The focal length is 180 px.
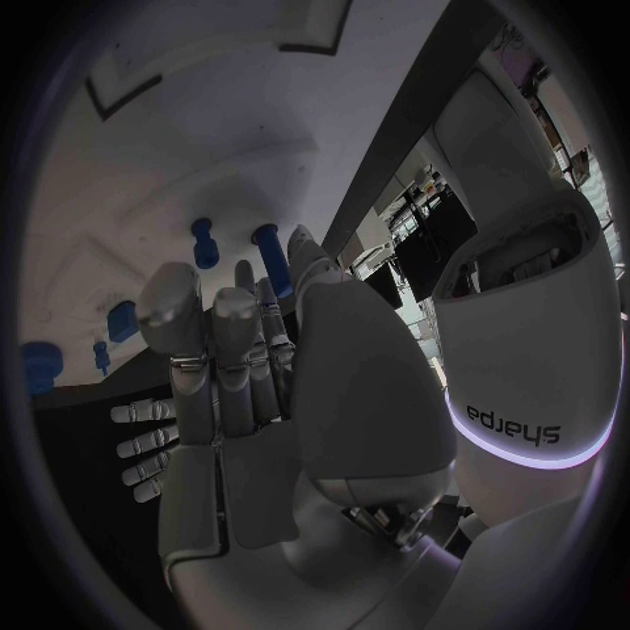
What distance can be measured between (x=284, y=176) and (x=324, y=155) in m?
0.029

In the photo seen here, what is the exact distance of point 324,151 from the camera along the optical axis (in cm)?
9.1

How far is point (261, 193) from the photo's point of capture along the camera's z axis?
0.092 meters

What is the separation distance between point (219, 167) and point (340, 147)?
75 mm

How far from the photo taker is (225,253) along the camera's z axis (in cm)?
12.2

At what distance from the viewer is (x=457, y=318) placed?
0.438ft

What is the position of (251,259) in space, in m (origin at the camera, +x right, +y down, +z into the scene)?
(-0.054, -0.040, 0.152)

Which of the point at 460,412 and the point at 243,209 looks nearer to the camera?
the point at 243,209

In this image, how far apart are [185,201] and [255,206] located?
0.043 m

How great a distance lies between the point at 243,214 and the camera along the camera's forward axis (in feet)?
0.323

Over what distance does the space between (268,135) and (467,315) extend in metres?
0.183

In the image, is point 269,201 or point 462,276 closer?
point 269,201

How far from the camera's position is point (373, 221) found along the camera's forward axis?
4.328 feet

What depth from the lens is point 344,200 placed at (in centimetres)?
16.2

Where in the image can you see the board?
[156,159]

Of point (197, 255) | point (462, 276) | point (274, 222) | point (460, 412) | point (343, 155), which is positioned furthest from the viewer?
point (462, 276)

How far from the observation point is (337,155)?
0.099 meters

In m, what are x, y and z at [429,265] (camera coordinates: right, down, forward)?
(0.727, -0.236, 0.914)
